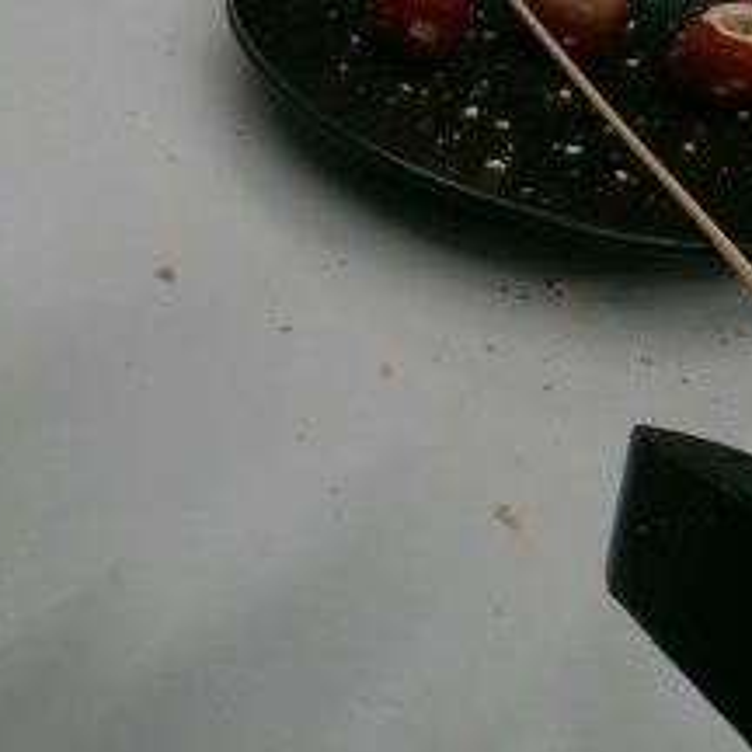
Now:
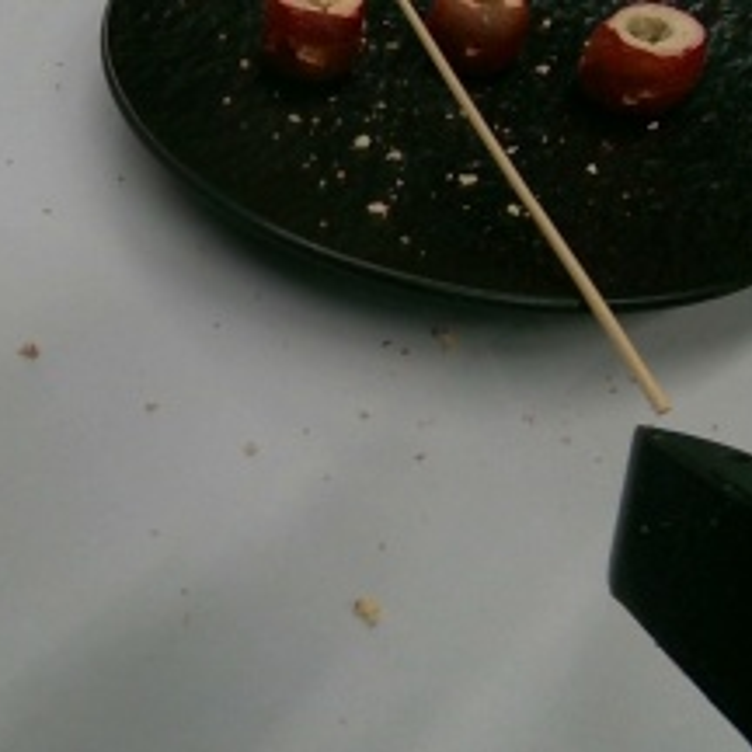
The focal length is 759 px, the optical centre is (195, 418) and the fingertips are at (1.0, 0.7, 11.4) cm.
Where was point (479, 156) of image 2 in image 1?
[581, 130]
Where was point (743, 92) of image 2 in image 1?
out of view
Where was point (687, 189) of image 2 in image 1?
out of view
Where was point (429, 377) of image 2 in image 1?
[549, 320]
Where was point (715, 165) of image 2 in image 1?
out of view
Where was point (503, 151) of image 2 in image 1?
[615, 116]
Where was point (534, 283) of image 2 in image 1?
[655, 230]
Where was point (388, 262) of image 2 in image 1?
[516, 200]
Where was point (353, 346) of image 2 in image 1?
[473, 289]
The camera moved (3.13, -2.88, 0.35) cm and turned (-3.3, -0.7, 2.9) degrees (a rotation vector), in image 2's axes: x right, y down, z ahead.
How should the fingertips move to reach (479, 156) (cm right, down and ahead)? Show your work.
Match in image 1: (581, 130)
Lens distortion: small
With the camera's turn undone = (581, 130) rotated by (3.3, 0.7, -2.9) degrees = (586, 57)
Disparity in x = 586 - 479 = 107 px
Pixels from centre = 586 - 195 = 391 px
Depth = (focal length × move right - pixels from centre × move ahead) / disparity = (759 × 3.13 - 391 × 0.35) / 107 = (2375.67 - 136.85) / 107 = 2238.82 / 107 = 20.9 cm
Right of the camera = (x - centre x) × depth / focal length = (479 - 195) × 20.9 / 759 = 7.8 cm
Down from the camera = (y - centre y) × depth / focal length = (156 - 418) × 20.9 / 759 = -7.2 cm
Offset = (right, down, depth) - fingertips = (7.8, -7.2, 20.9) - (1.0, 0.7, 11.4) = (6.8, -7.9, 9.5) cm
Between the fingers? no
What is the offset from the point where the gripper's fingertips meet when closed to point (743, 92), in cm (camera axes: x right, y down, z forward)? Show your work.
Match in image 1: out of view, so can't triangulate
Estimated depth ≈ 21.5 cm
Right of the camera ≈ 15.7 cm
Down from the camera ≈ -9.4 cm
Offset = (right, down, depth) - fingertips = (15.7, -9.4, 21.5) - (1.0, 0.7, 11.4) = (14.7, -10.1, 10.1) cm
Between the fingers? no
